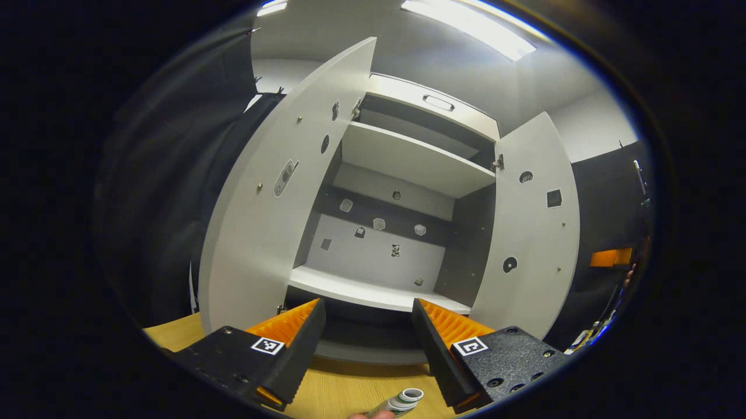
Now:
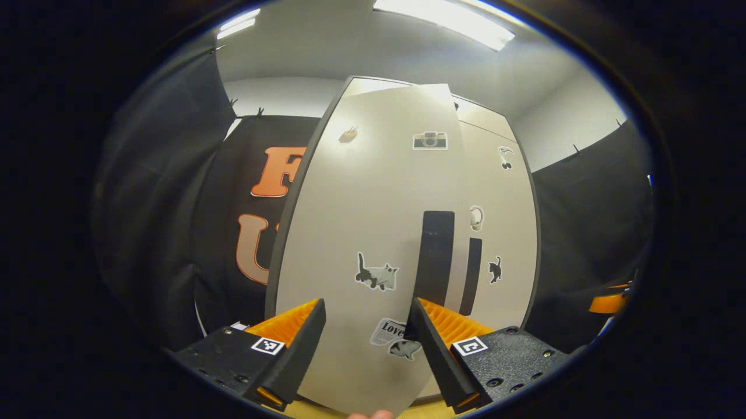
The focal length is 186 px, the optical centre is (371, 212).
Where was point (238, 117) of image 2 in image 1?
[258, 93]
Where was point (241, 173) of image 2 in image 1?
hidden
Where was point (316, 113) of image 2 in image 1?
hidden
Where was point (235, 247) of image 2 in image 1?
hidden
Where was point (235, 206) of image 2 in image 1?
hidden
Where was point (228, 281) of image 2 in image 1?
hidden
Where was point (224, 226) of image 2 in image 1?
hidden
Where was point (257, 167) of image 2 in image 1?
hidden
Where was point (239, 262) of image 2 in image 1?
hidden
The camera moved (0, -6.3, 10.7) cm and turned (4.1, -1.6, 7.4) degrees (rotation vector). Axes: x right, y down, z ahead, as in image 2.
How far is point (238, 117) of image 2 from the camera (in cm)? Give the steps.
Match in image 1: (258, 93)
Lens distortion: too large to triangulate
Depth by eye ≈ 74.2 cm
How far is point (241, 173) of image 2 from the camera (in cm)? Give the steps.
Match in image 1: hidden, so can't triangulate
Depth by eye ≈ 68.3 cm
